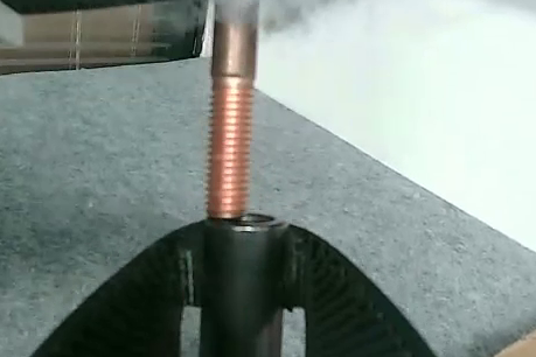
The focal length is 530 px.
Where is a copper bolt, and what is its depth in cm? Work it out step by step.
Pixel: (234, 39)
Endpoints: (224, 218), (236, 23)
Span in the image = √((236 − 224)² + (218 − 23)²) = 195 px
Real span ≈ 4.6 cm
Depth = focal length × real span ÷ span in the image = 530 × 4.6 ÷ 195 = 12.5 cm
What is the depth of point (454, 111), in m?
0.53
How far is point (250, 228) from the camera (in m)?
0.12
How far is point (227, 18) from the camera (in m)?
0.12
